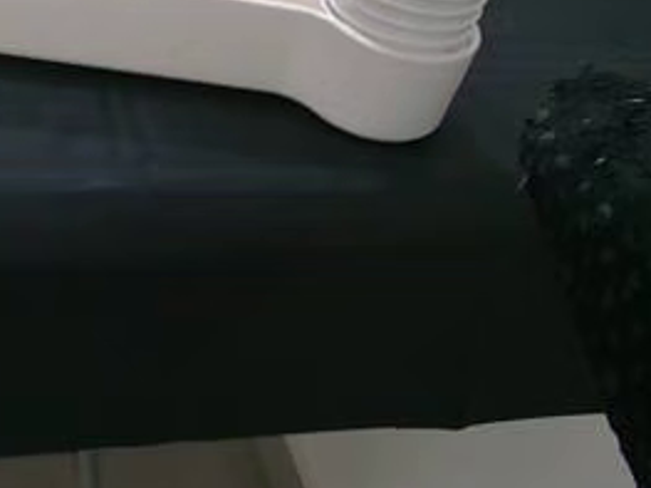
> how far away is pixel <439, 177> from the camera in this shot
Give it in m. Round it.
Somewhere near 0.30 meters.
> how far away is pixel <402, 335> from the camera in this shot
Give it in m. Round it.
Somewhere near 0.30 meters.
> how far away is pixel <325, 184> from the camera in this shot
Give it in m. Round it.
Somewhere near 0.28 meters.
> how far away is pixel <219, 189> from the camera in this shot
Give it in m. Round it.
Somewhere near 0.27 meters.
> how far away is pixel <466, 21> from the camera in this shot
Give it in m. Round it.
Somewhere near 0.28 meters.
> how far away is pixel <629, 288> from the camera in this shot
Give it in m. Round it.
Somewhere near 0.08 meters.
